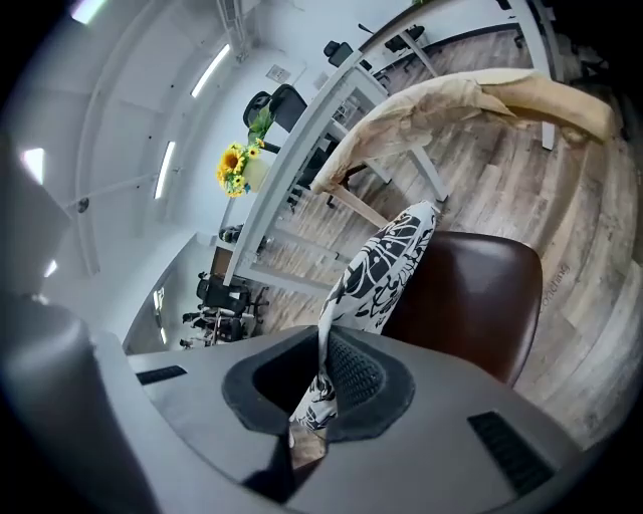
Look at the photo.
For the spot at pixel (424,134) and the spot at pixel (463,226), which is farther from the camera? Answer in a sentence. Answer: The spot at pixel (463,226) is more distant.
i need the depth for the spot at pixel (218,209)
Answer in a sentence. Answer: It's about 3.89 metres away.
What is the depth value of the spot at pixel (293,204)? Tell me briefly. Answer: Close to 3.12 metres.
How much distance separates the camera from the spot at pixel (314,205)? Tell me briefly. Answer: Close to 2.14 metres.
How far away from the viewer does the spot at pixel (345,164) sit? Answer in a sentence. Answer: The spot at pixel (345,164) sits about 0.24 metres away.
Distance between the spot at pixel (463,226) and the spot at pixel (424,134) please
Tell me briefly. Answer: Around 0.68 metres.
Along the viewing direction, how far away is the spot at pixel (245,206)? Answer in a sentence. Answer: It's roughly 4.20 metres from the lens.
